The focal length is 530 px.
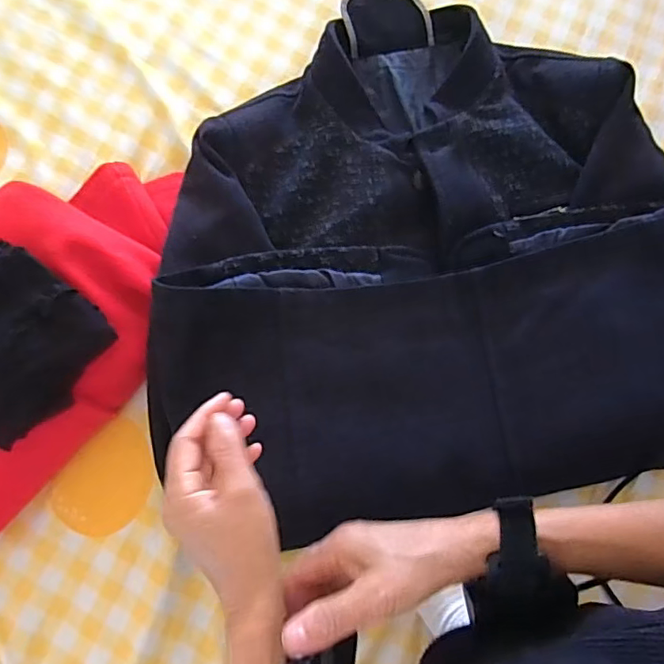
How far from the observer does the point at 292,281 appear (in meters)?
0.487

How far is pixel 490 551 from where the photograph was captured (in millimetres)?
302

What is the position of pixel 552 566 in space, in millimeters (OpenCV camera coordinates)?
(130, 137, 301)

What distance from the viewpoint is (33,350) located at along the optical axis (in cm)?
43.0

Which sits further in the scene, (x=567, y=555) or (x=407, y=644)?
(x=407, y=644)

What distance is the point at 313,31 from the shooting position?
0.597 meters

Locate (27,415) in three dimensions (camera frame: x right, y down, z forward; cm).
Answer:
(-23.7, 6.5, 44.0)

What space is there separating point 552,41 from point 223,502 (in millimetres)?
588

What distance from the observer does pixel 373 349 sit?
19.09 inches

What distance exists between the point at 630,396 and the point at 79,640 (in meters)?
0.524

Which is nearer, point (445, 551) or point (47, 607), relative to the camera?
point (445, 551)

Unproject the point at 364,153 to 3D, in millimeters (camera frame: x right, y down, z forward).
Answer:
(35, -178, 531)

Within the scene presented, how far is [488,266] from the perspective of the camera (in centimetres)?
48.0

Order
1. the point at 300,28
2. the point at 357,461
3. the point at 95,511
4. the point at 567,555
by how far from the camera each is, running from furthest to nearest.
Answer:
the point at 300,28 > the point at 95,511 > the point at 357,461 > the point at 567,555

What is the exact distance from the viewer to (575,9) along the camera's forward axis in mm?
587

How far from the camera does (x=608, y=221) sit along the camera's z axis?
487mm

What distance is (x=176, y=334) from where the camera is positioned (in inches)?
17.83

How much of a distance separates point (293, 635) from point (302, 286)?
0.931 feet

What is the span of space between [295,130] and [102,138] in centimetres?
20.3

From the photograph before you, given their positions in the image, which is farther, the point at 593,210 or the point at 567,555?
the point at 593,210

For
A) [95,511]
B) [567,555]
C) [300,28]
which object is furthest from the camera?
[300,28]

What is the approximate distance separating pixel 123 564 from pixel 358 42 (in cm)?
56.8

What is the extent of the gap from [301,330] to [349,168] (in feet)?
0.568
